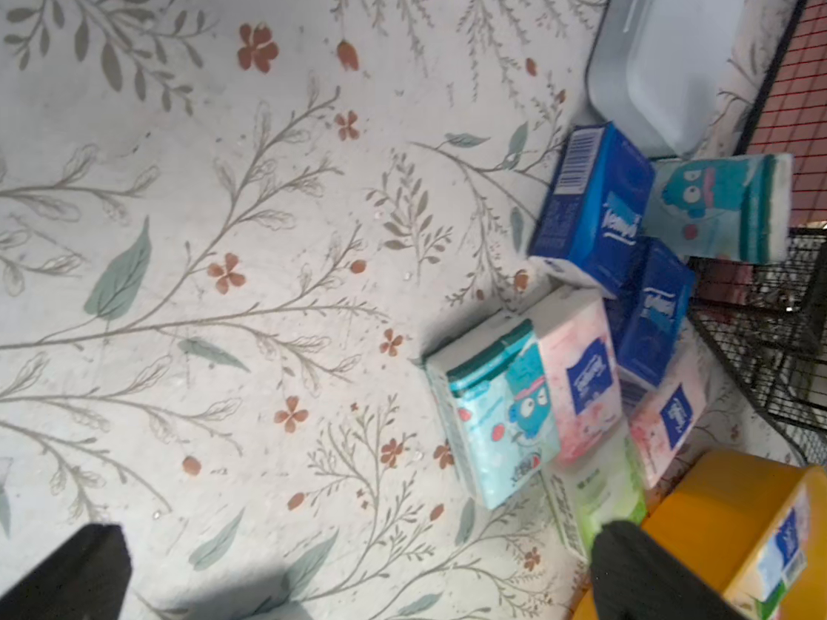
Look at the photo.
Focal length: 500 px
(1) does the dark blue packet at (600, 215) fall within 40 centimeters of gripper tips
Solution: yes
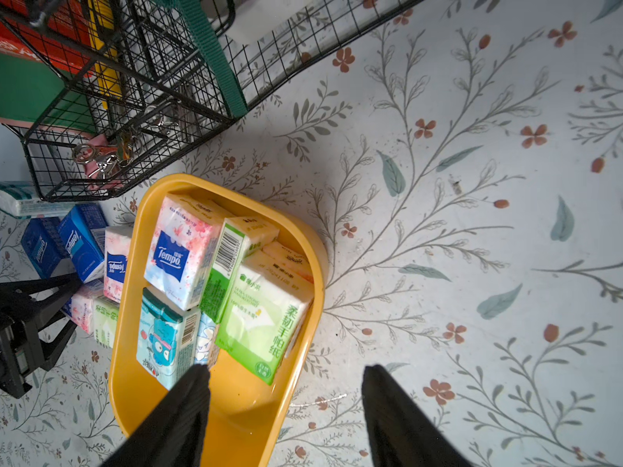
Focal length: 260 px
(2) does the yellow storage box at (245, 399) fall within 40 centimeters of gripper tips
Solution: yes
